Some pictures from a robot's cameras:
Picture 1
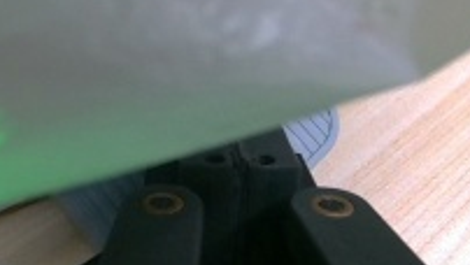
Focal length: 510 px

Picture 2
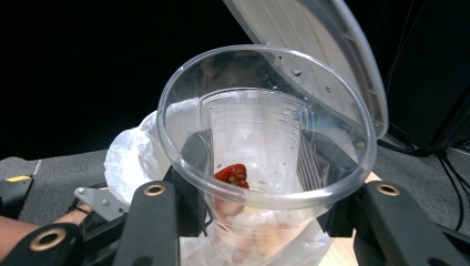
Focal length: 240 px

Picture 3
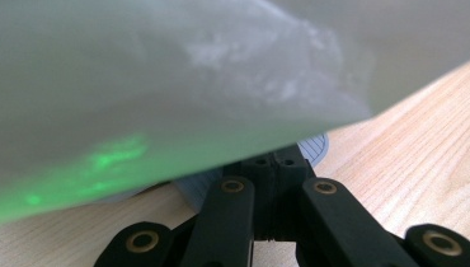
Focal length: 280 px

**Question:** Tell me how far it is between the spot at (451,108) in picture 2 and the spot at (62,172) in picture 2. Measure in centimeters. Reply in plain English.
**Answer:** Between the spot at (451,108) in picture 2 and the spot at (62,172) in picture 2, the distance is 220.3 cm.

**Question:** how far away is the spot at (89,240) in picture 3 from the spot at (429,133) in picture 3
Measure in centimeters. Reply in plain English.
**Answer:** The spot at (429,133) in picture 3 and the spot at (89,240) in picture 3 are 17.5 cm apart.

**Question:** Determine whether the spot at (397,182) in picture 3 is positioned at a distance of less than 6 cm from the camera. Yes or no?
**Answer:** no

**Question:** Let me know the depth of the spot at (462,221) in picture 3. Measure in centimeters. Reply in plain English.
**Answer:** From where the picture was taken, the spot at (462,221) in picture 3 is about 12.5 cm away.

